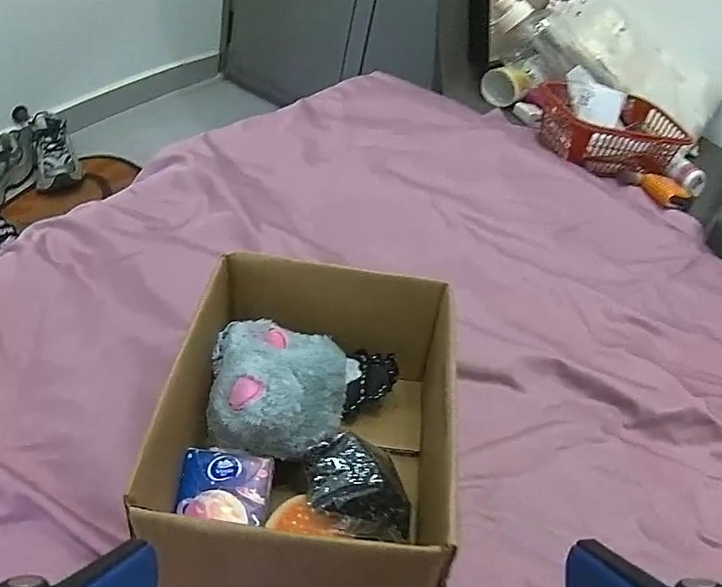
[request] what's the gap in depth from the point at (x=582, y=414) to the point at (x=555, y=288)
[a] 11 cm
[b] 6 cm
[reply] a
[request] What distance is the point at (x=242, y=57) from the camera at?
[a] 174 cm
[b] 364 cm
[reply] a
[request] In this image, is the point at (x=16, y=93) over 200 cm away from the camera?
[a] Yes
[b] No
[reply] b
[request] Is the point at (x=600, y=288) out past 100 cm from the camera?
[a] Yes
[b] No
[reply] b
[request] Checking: how far is the point at (x=513, y=97) from my camera right now?
[a] 212 cm
[b] 60 cm
[c] 139 cm
[d] 92 cm
[reply] d
[request] the camera and the point at (x=479, y=19) more than 42 cm apart?
[a] No
[b] Yes
[reply] b
